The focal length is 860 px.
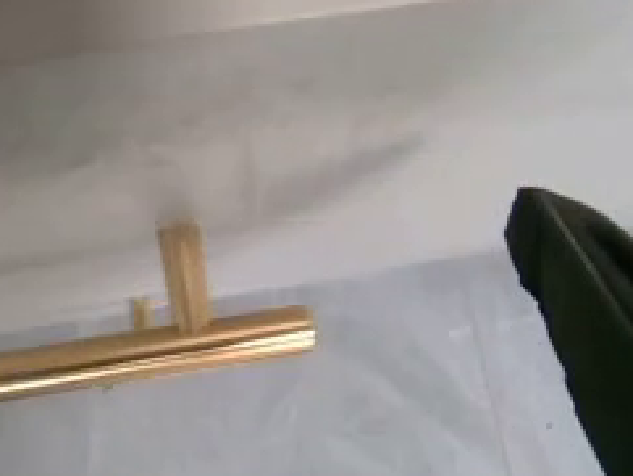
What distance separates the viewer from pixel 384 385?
68.5cm

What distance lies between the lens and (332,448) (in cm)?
66.8

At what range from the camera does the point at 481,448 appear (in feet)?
2.28

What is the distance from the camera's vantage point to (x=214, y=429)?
65.2cm

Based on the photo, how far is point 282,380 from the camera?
667 millimetres

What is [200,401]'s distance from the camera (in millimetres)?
652

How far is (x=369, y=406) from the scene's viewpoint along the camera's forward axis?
26.76 inches

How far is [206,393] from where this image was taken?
65.1cm

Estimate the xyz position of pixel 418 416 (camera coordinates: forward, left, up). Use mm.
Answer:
(687, -73, -136)

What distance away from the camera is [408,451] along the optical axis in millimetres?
683
